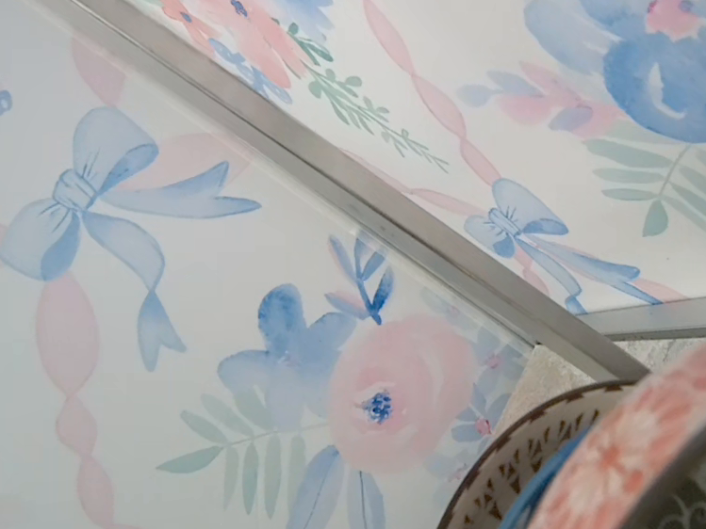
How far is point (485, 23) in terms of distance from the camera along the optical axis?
302 mm

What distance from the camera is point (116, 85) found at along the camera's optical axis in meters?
0.604

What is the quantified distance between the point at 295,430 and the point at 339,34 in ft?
1.075

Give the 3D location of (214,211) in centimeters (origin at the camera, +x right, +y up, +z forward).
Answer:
(-11.3, 4.5, 60.2)

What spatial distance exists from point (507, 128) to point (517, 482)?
25.6cm

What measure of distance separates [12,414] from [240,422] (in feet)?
0.526

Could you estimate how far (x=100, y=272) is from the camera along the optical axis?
0.583 m

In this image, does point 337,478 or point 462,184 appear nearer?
point 462,184

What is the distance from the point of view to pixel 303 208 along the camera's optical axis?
2.012ft

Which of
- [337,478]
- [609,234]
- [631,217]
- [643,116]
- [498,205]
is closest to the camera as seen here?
[643,116]

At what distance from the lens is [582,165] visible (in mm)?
346

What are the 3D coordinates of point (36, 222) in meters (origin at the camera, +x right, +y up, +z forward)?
(-0.240, 0.033, 0.580)

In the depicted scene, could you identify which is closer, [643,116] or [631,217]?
[643,116]

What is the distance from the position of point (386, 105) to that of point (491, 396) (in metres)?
0.303

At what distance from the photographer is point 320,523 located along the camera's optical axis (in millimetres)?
581

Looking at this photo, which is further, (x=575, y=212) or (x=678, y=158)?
(x=575, y=212)

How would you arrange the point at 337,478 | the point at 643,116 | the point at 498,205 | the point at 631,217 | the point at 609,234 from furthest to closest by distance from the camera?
1. the point at 337,478
2. the point at 498,205
3. the point at 609,234
4. the point at 631,217
5. the point at 643,116

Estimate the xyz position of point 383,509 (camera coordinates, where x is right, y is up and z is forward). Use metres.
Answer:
(0.032, -0.207, 0.589)

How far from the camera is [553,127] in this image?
33.6 centimetres

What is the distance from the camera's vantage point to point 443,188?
0.506 m

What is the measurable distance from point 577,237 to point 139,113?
0.391 meters

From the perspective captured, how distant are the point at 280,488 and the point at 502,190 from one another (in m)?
0.313

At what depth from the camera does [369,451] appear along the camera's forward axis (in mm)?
594
